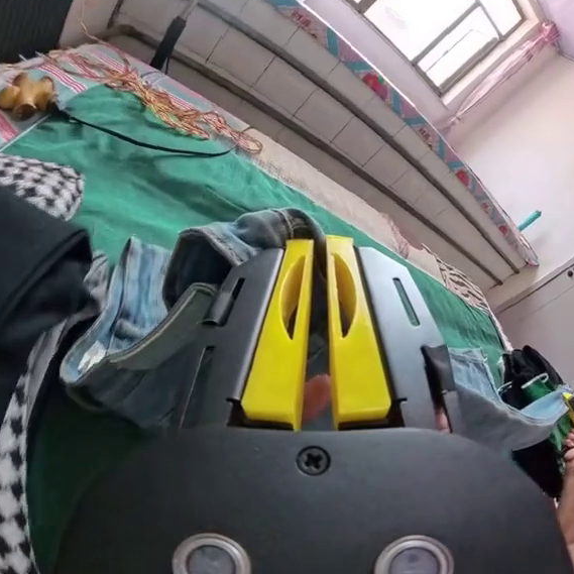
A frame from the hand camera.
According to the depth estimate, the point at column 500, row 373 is 1.19 m from the camera.
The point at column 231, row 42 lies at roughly 1.12 m from the camera.
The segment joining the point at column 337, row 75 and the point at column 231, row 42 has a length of 0.60 m.
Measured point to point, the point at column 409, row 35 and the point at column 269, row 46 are 3.41 m apart.
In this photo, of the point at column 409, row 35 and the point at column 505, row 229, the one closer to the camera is the point at column 505, row 229.
